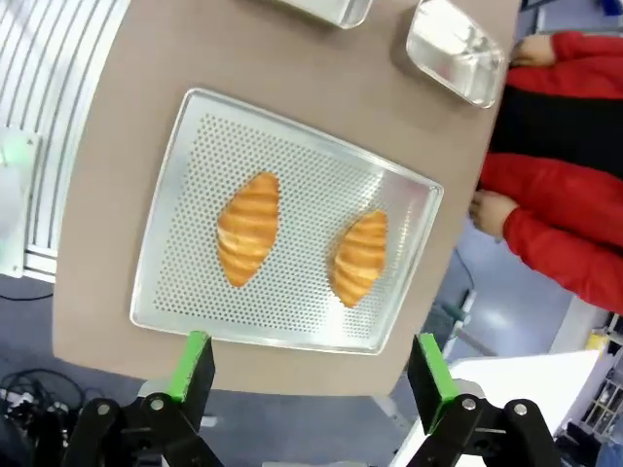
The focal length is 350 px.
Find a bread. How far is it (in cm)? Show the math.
Position in the image: (249, 219)
Opposite edges: (245, 283), (249, 182)
Apparent size = sqrt((249 - 245)^2 + (283 - 182)^2) = 101 px
Actual size ≈ 12.6 cm
Depth = focal length * actual size / apparent size = 350 * 12.6 / 101 = 43.7 cm
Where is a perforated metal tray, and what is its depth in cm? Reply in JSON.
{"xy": [226, 140], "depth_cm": 41.1}
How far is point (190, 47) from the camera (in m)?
0.36
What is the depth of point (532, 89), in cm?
58.0
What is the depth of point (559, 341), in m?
2.90
